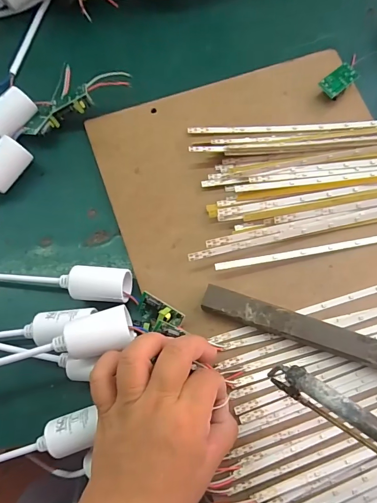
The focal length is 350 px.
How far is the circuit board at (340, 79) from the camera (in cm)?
34.3
